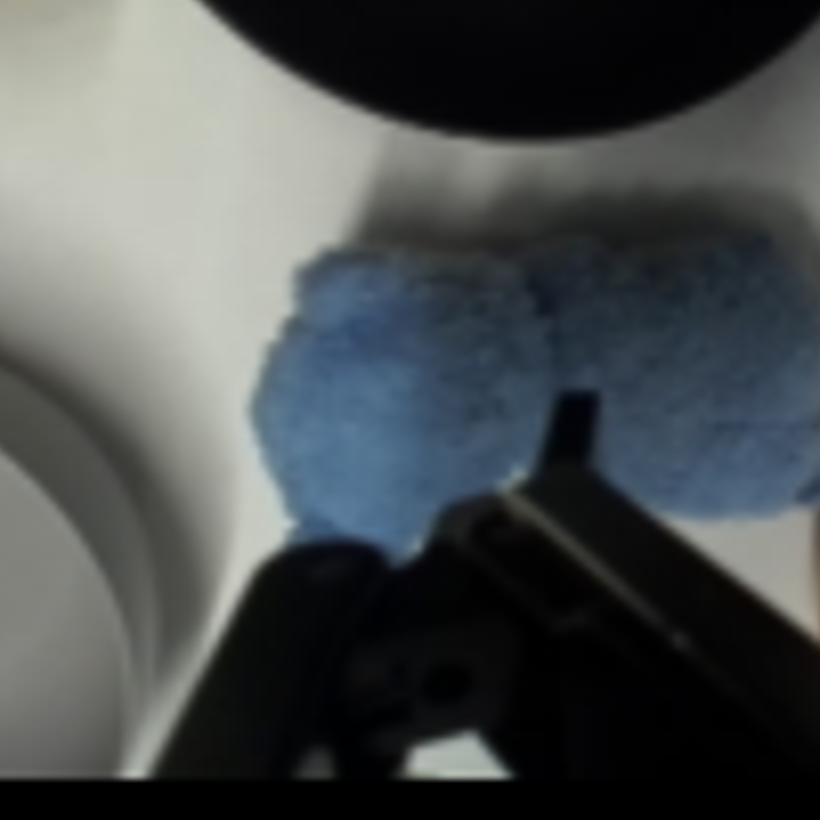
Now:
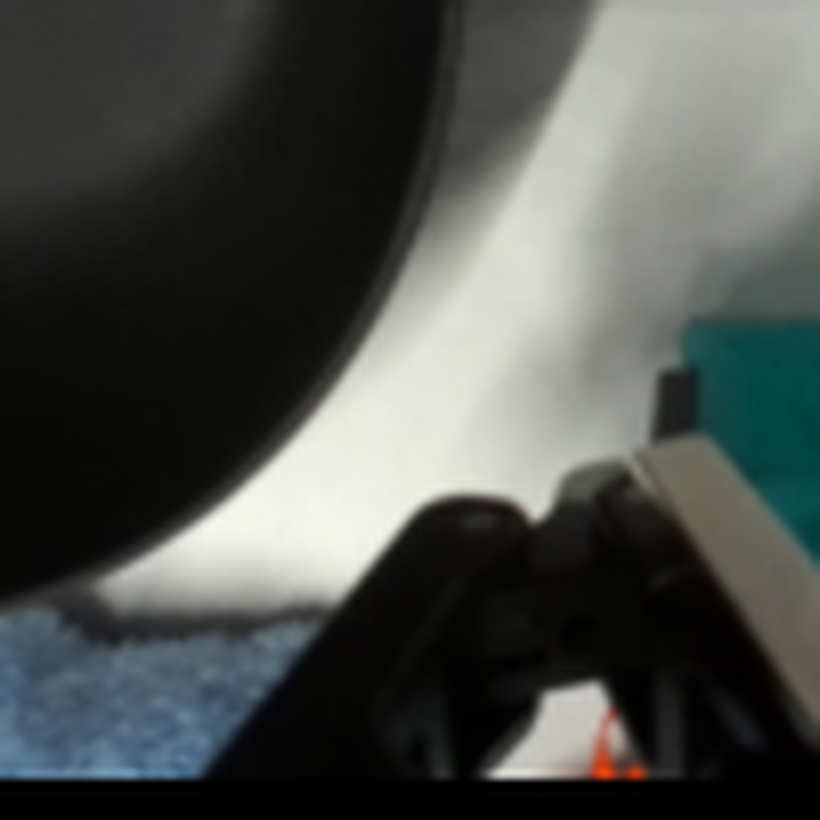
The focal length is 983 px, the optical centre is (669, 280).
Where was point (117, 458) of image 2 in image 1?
[720, 31]
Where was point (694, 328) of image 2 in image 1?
out of view
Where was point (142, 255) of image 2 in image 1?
out of view
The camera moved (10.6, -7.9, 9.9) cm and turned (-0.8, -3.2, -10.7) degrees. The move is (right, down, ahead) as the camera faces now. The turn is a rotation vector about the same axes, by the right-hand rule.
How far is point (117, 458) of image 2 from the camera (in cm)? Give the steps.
In image 1: (720, 31)
Lens distortion: small
Corrected for the turn = (720, 31) rotated by (0.8, 3.2, 10.7) degrees = (822, 34)
Parallax in x = 822 − 117 = 705 px
Pixels from centre = 822 − 669 = 153 px
Depth = (focal length × move right − pixels from centre × move ahead) ÷ parallax = (983 × 10.6 − 153 × 9.9) ÷ 705 = (10419.8 − 1514.7) ÷ 705 = 8905.1 ÷ 705 = 12.6 cm
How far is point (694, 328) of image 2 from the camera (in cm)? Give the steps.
In image 1: out of view, so can't triangulate
Estimated depth ≈ 16.4 cm
